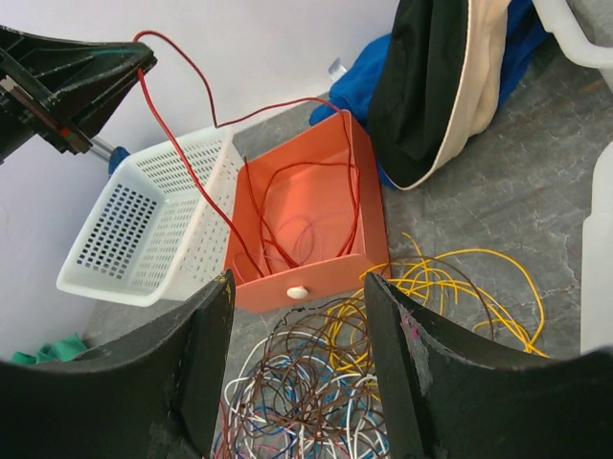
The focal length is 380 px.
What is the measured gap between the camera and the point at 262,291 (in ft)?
1.297

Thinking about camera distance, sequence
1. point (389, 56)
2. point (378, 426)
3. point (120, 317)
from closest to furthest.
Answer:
point (378, 426) → point (389, 56) → point (120, 317)

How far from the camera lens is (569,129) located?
1.092 ft

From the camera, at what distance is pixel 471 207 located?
35.4cm

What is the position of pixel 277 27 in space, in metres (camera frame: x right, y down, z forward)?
(-0.040, -0.297, 0.543)

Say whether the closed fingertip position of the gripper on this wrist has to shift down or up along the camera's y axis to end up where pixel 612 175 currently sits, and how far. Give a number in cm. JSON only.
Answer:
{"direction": "up", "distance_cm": 5.0}

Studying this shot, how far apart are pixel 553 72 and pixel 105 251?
0.705 metres

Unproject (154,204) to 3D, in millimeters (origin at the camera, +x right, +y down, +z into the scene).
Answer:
(-295, -52, 734)

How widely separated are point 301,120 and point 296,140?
146 mm

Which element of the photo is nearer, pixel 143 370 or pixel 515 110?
pixel 143 370

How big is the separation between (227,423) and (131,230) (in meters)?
0.439

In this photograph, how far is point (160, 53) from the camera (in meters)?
0.615

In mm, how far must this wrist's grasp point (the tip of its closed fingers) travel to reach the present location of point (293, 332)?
272

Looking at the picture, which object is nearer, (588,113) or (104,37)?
(588,113)

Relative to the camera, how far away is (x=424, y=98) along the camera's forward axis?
382mm

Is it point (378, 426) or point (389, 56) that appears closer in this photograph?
point (378, 426)

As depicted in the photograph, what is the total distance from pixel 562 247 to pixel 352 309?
18.7 centimetres

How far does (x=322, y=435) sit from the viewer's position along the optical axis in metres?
0.329

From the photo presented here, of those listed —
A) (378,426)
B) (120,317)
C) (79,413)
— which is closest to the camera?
(79,413)

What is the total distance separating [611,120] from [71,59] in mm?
436

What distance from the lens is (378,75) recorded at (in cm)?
48.6

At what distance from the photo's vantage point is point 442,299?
0.326 meters

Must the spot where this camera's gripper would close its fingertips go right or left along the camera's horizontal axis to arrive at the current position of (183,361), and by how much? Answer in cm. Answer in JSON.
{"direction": "left", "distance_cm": 2.6}

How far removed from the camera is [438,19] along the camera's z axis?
0.314 m

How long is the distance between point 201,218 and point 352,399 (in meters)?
0.260

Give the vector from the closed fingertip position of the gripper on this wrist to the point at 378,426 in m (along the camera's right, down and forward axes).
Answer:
(0.062, 0.140, 0.154)

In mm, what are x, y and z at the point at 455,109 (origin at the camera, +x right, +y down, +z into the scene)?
(111, -89, 274)
